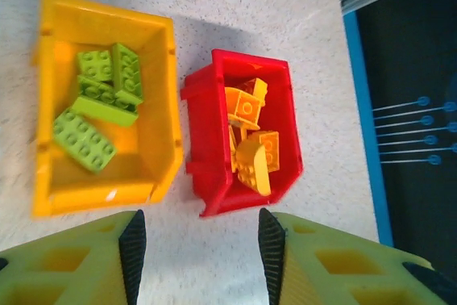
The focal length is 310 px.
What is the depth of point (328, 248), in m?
0.068
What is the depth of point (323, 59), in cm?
58.7
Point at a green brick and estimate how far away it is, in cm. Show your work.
Pixel: (76, 135)
Edges: (57, 117), (106, 164)
Span in the image = √((106 - 57)² + (164 - 117)²) = 68 px
Real span ≈ 6.3 cm
Distance = focal length · real span / span in the image = 310 · 6.3 / 68 = 28.7 cm
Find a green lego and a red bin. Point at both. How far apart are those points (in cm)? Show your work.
Green lego: at (96, 101), depth ≈ 28.9 cm
Red bin: at (218, 185), depth ≈ 32.3 cm
Gap across the image ≈ 14.3 cm
Depth gap = 32.3 - 28.9 = 3.4 cm
Distance = √(gap across the image² + depth gap²) = √(14.3² + 3.4²) = 14.7 cm
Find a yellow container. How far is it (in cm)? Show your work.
Pixel: (76, 26)
Edges: (107, 206), (108, 6)
Span in the image = √((108 - 107)² + (206 - 6)²) = 200 px
Real span ≈ 17.9 cm
Distance = focal length · real span / span in the image = 310 · 17.9 / 200 = 27.7 cm
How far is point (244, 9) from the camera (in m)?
0.489
